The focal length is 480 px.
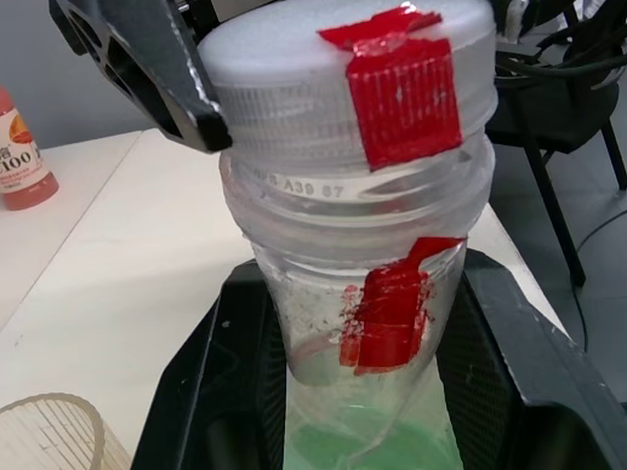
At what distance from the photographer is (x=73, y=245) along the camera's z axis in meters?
0.46

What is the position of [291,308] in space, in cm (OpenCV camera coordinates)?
(-0.3, 1.0, 6.8)

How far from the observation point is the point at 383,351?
2.72 inches

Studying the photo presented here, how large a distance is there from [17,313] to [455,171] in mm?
425

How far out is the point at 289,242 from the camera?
0.06m

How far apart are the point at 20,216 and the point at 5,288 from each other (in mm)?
144

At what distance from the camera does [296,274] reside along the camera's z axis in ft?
0.21

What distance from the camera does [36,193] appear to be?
0.54 metres

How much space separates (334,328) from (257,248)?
0.050 ft

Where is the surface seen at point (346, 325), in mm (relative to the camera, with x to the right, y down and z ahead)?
(4, 12, 66)

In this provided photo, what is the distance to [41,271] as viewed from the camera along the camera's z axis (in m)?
0.43

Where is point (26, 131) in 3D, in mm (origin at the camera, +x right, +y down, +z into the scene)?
(-331, -119, 540)

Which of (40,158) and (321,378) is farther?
(40,158)

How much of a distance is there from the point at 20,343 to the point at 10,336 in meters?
0.02

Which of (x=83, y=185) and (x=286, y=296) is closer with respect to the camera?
(x=286, y=296)

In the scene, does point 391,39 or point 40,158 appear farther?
point 40,158

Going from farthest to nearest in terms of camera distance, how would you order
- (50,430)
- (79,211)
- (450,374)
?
(79,211) > (50,430) > (450,374)

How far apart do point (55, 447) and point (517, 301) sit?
19.5 centimetres

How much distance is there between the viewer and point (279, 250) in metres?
0.06

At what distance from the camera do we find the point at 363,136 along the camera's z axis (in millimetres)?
54

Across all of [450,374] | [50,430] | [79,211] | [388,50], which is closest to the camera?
[388,50]

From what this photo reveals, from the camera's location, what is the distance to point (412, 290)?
0.06 metres
